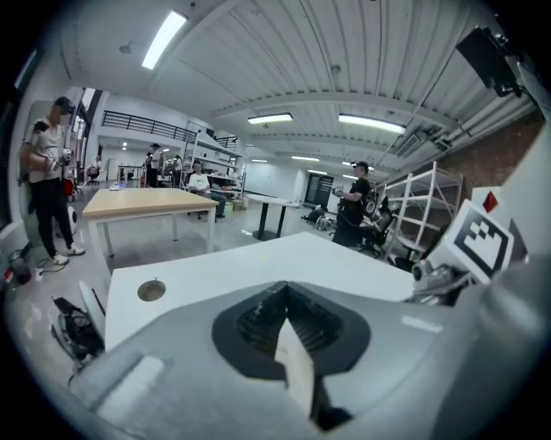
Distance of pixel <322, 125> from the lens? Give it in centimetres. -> About 274.2 centimetres.
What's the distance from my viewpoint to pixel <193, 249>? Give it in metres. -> About 1.405 metres.
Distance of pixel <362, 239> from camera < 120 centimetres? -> No.
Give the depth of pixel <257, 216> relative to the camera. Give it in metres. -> About 3.485 metres.
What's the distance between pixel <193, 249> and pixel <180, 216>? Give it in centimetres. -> About 135.8 centimetres.
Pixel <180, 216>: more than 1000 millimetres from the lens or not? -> Yes.
